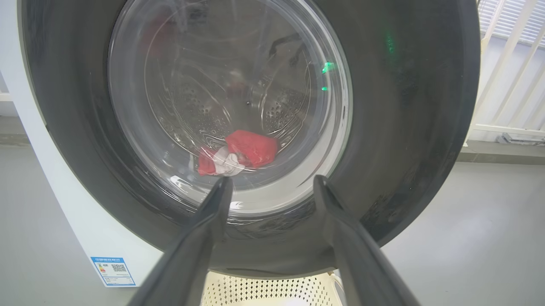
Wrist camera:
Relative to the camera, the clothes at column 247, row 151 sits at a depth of 40.4 cm.
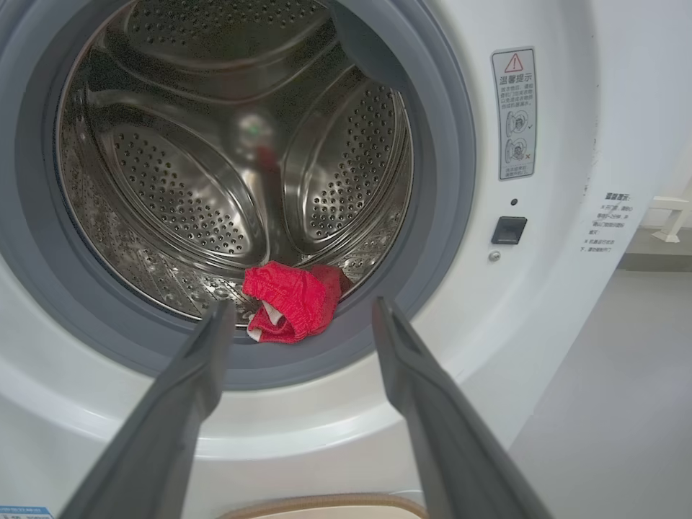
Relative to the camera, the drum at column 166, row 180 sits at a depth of 49.4 cm.
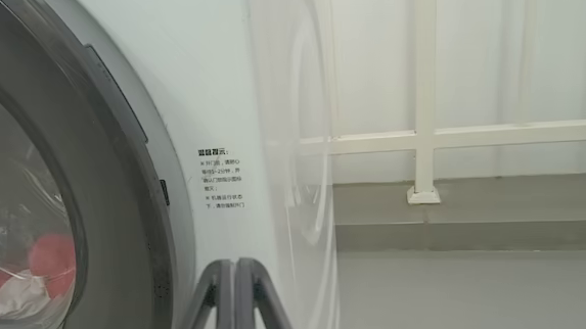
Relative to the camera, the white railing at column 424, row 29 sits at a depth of 109.4 cm.
